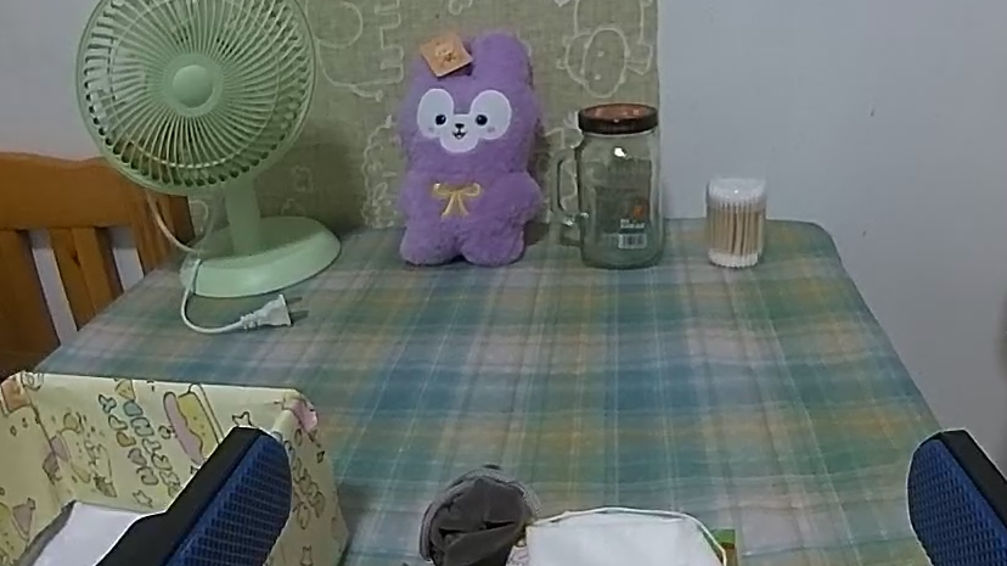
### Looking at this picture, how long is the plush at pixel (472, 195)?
0.218 metres

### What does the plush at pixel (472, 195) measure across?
0.123 metres

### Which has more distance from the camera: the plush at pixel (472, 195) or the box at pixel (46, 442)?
the plush

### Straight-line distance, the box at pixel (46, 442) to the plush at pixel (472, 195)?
0.435 metres

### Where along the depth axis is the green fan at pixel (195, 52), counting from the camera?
0.546 metres

